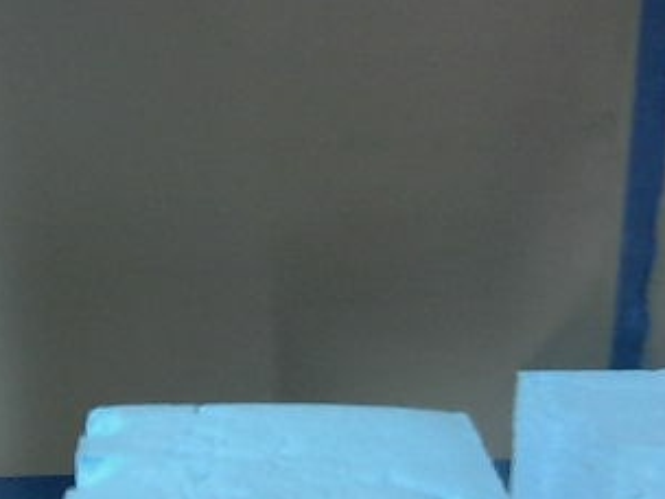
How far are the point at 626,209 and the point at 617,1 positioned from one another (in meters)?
0.051

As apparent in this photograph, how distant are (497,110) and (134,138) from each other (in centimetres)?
9.0

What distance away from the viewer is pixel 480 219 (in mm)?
265

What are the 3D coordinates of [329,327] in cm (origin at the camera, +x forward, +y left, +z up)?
(26.4, 0.1, -2.0)

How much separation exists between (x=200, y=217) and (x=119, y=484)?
12.9cm

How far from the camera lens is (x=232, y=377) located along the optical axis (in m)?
0.263

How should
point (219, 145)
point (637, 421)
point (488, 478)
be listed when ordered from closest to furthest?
point (488, 478)
point (637, 421)
point (219, 145)

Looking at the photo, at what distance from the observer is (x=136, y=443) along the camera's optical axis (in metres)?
0.144

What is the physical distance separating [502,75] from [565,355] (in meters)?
0.074

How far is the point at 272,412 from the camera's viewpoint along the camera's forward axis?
156 mm

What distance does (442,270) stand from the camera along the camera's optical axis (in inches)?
10.46

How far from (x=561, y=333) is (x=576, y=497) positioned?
0.051 m

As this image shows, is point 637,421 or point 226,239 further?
point 226,239

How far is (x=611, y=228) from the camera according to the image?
269 mm

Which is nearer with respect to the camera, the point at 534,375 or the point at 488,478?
the point at 488,478

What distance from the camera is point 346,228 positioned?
0.261m

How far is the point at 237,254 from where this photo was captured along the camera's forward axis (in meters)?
0.258

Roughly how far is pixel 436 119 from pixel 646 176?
0.055 m

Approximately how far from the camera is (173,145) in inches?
9.93

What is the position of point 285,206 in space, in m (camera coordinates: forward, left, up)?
(0.258, 0.012, 0.011)

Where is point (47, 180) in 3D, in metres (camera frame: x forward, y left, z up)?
(0.249, 0.071, 0.018)

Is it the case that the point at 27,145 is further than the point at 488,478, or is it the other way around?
the point at 27,145

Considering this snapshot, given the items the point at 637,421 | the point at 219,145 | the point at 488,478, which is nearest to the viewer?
the point at 488,478
